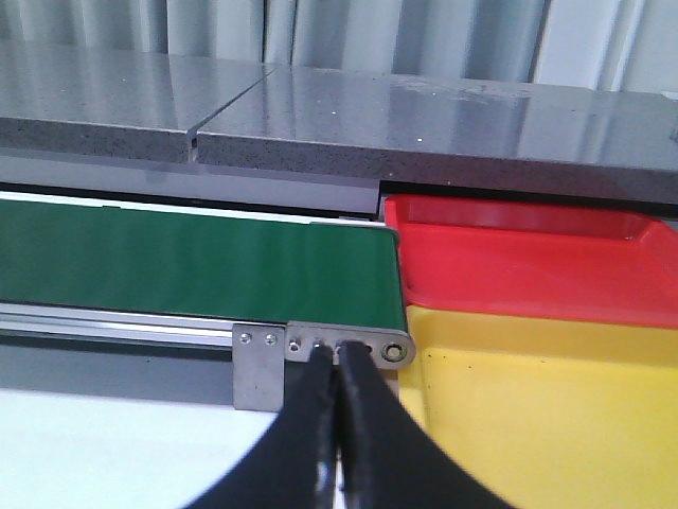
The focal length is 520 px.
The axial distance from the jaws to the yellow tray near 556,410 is 0.201 m.
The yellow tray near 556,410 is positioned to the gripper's right.
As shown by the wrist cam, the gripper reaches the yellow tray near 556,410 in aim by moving down.
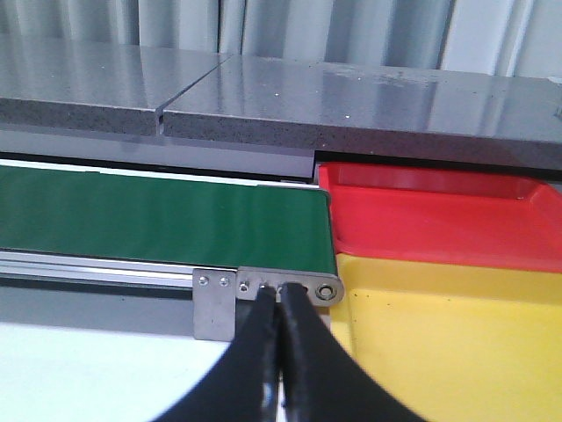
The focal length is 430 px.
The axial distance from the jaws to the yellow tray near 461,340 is 0.203 m.
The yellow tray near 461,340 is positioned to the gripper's right.
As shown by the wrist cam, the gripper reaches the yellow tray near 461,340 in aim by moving down.
